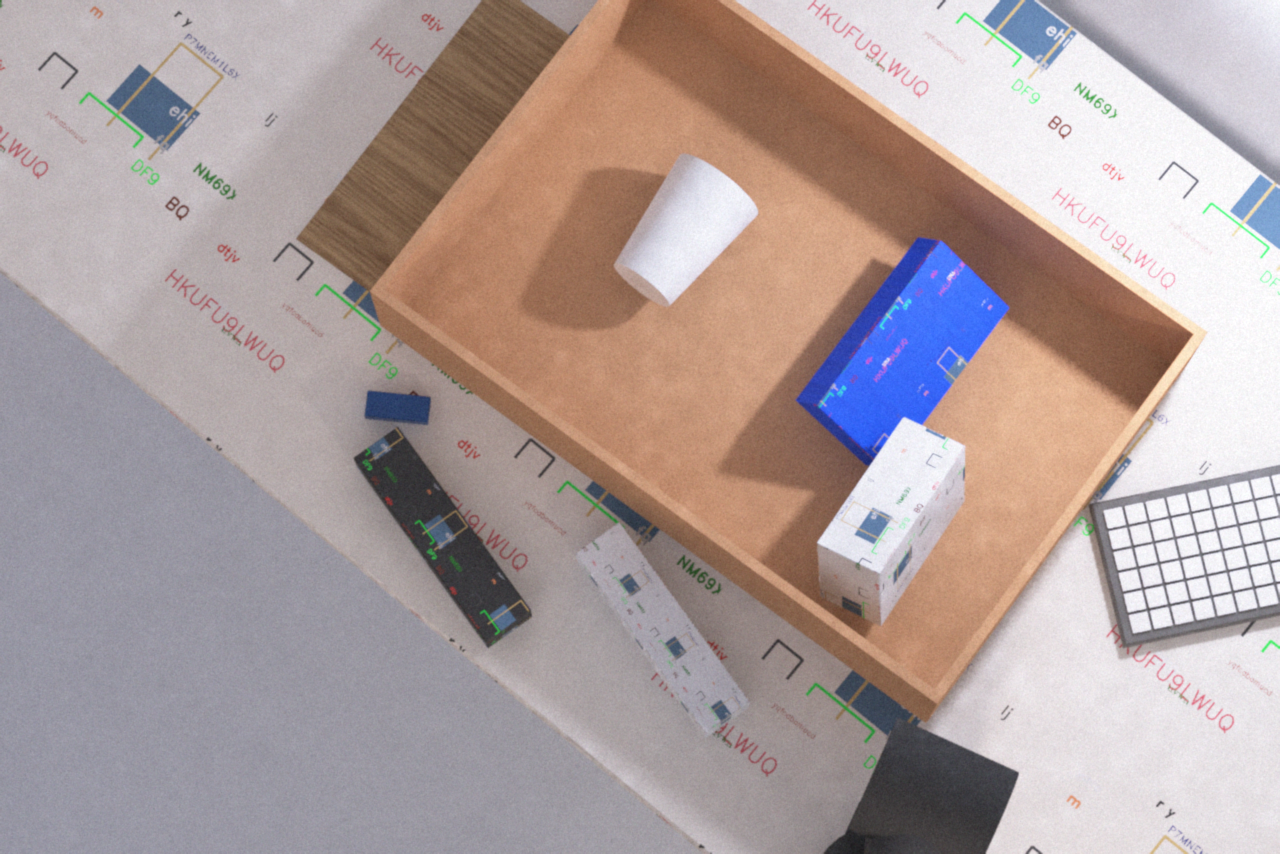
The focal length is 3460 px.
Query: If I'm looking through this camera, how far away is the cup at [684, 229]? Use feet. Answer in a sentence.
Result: The z-distance from the camera to the cup at [684, 229] is 9.9 feet.
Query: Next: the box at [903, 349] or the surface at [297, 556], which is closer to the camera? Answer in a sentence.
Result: Between the surface at [297, 556] and the box at [903, 349], the nearer to the camera turns out to be the box at [903, 349].
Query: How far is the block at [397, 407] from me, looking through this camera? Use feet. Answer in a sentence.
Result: The block at [397, 407] is at a depth of 10.1 feet.
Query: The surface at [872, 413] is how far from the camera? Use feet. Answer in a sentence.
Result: From the viewpoint of this photo, the surface at [872, 413] is 9.9 feet away.
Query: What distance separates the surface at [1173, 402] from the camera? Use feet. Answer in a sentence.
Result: From the lens, the surface at [1173, 402] is about 10.1 feet away.
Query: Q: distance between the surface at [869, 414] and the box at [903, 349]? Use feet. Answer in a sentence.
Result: Measured point to point, the surface at [869, 414] and the box at [903, 349] are 0.2 feet apart.
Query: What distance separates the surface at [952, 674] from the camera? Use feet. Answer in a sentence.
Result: The surface at [952, 674] is at a depth of 9.5 feet.
